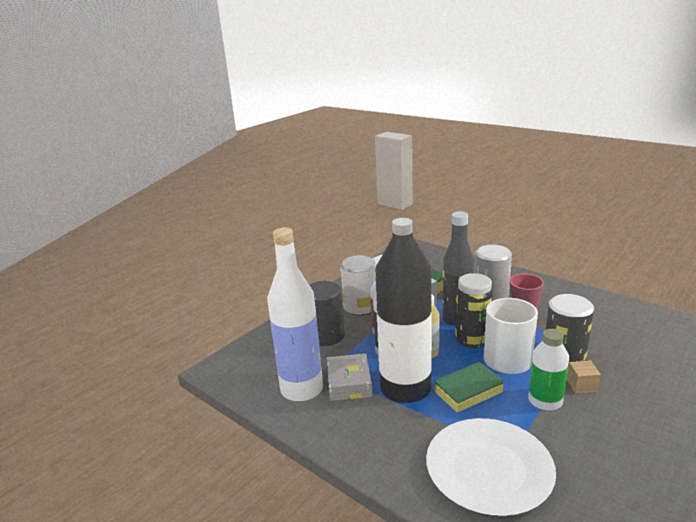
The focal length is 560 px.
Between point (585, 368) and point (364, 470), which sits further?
point (585, 368)

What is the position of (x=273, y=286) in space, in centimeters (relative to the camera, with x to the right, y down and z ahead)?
(-11.8, 4.1, 89.5)

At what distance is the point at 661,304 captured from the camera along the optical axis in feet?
8.31

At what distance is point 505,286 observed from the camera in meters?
1.19

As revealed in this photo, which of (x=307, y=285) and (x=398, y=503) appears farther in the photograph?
(x=307, y=285)

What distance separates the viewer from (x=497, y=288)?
1187mm

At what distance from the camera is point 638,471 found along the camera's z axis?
790 millimetres

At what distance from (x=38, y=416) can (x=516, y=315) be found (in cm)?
187.8

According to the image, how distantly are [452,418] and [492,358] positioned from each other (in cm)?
15.5

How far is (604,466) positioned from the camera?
80.1 centimetres

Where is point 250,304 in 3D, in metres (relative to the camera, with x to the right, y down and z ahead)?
(-0.479, 0.211, 2.757)

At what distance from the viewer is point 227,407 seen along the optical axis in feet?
3.18

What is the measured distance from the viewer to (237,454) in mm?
1873

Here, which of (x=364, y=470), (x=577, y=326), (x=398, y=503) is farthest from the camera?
(x=577, y=326)

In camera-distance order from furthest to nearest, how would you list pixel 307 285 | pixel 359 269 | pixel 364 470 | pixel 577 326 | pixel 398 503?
pixel 359 269 → pixel 577 326 → pixel 307 285 → pixel 364 470 → pixel 398 503

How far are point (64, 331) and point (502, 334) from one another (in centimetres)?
230.7

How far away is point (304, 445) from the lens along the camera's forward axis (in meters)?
0.87

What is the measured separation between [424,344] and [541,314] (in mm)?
379

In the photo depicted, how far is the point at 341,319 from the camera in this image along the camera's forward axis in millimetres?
1102

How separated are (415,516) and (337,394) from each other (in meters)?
0.26

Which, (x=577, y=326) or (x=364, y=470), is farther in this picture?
(x=577, y=326)

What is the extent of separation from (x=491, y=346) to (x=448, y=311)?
156 mm

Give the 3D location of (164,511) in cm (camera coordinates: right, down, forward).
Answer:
(-54.7, 75.0, 168.4)
